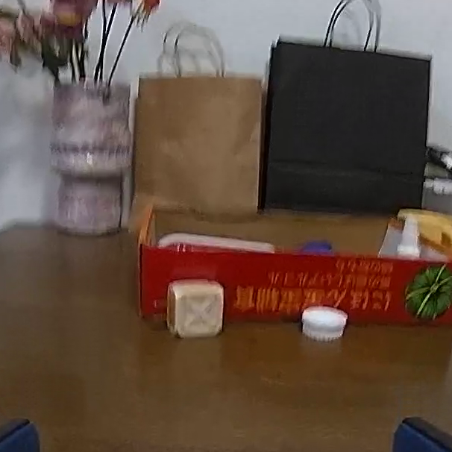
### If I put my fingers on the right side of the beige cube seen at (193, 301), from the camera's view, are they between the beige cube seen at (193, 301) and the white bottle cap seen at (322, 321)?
yes

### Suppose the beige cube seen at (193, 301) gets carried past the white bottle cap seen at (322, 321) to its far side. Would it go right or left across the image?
right

